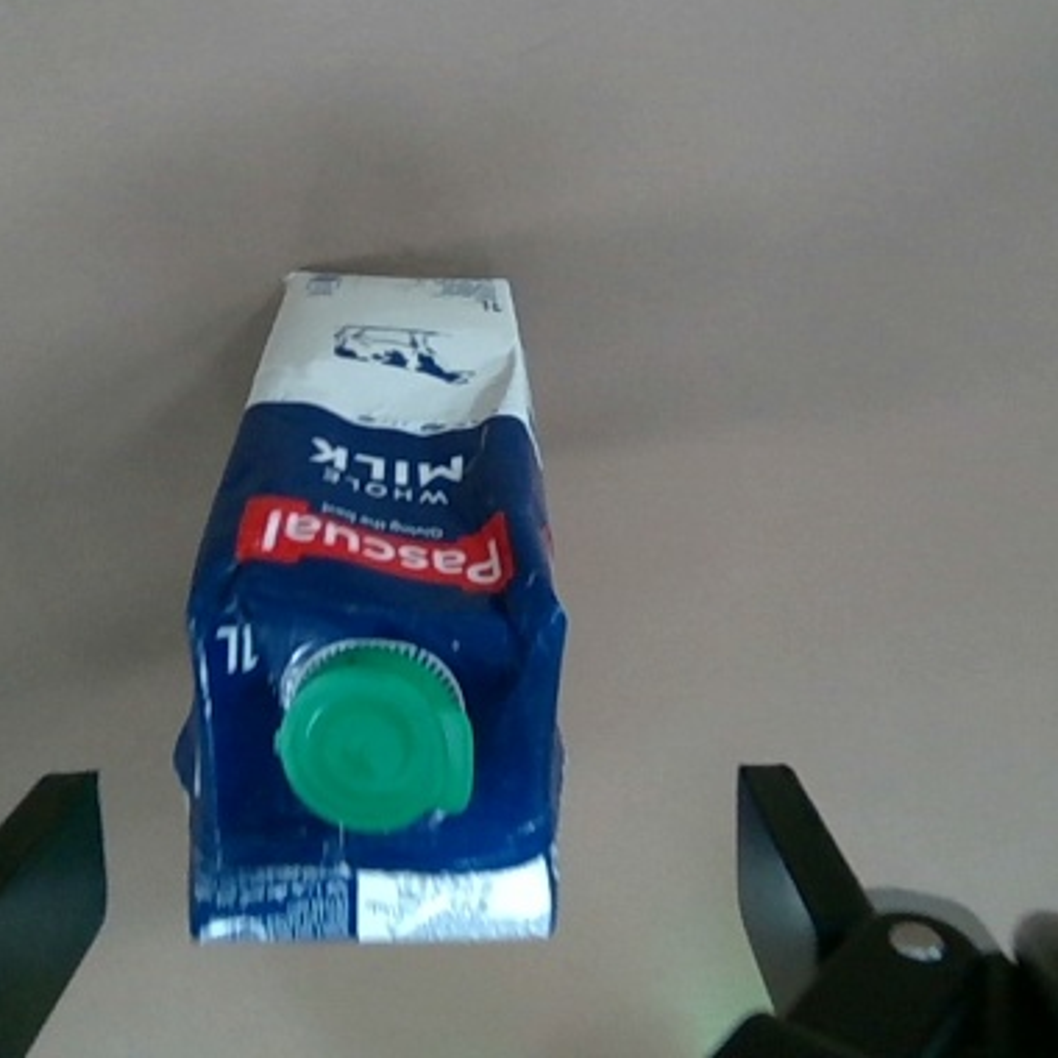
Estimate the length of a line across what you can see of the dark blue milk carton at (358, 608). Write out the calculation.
Actual size ≈ 7.1 cm
Edge pixels: (188, 605), (564, 613)
Size in the image = sqrt((564 - 188)^2 + (613 - 605)^2) = 376 px
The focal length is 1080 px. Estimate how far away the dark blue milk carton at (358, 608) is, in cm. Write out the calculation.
Distance = focal length * actual size / size in the image = 1080 * 7.1 / 376 = 20.4 cm
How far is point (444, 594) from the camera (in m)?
0.209
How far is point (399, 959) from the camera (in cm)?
48.1
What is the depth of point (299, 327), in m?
0.317
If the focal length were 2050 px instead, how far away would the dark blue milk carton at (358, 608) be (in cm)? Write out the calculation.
Distance = focal length * actual size / size in the image = 2050 * 7.1 / 376 = 38.7 cm
